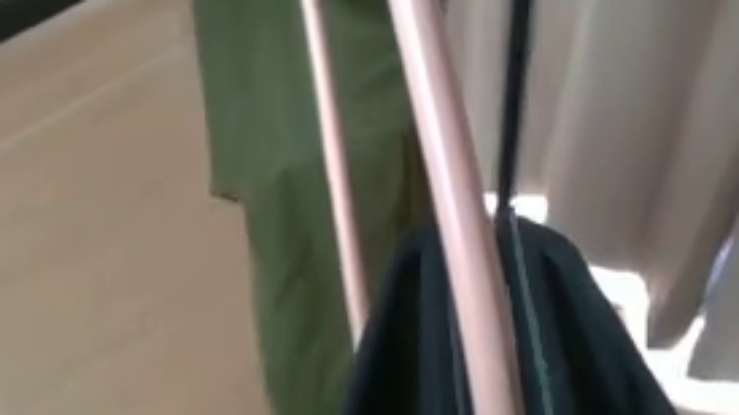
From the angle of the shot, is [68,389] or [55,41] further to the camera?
[55,41]

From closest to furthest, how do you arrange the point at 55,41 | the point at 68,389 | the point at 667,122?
the point at 667,122 < the point at 68,389 < the point at 55,41

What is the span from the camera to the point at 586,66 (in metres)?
0.982

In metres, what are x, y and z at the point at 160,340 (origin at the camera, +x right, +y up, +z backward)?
(-0.322, -0.208, -1.360)

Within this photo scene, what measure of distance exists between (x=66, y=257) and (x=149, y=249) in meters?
0.150

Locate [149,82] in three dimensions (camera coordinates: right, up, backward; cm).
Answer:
(-39.9, 22.4, -163.9)

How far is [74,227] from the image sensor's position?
150.7 centimetres

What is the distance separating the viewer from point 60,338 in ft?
4.595

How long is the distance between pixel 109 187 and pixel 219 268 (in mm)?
278

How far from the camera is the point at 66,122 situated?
163.2cm

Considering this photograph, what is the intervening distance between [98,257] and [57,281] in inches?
3.01

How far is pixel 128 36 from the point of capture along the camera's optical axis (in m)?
1.712

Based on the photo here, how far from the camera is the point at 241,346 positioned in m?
1.329

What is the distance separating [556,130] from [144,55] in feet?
2.907

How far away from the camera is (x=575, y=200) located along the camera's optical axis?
114.8 cm

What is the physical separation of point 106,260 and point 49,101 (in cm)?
38.7

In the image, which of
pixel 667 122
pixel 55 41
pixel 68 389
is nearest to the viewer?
pixel 667 122

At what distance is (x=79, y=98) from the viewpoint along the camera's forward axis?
1.657 m

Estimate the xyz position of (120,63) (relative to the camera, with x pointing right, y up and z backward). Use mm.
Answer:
(-463, 264, -1680)

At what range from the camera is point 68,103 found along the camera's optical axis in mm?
1654

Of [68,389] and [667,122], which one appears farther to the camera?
[68,389]

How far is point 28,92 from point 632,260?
3.824 ft
